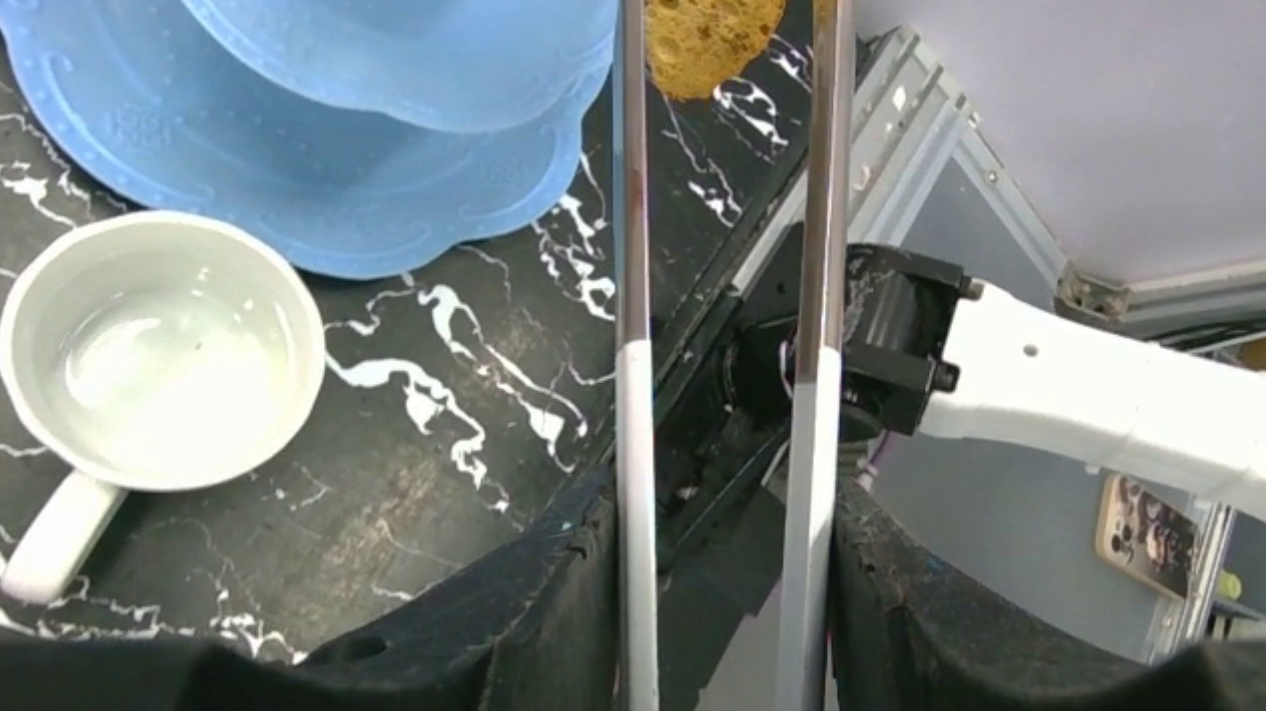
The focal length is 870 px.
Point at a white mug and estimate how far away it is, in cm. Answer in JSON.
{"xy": [165, 341], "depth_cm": 31.8}
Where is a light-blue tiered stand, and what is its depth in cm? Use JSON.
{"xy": [305, 201], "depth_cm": 37.0}
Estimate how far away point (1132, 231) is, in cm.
66.5
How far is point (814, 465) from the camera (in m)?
0.124
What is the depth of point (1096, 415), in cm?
37.1
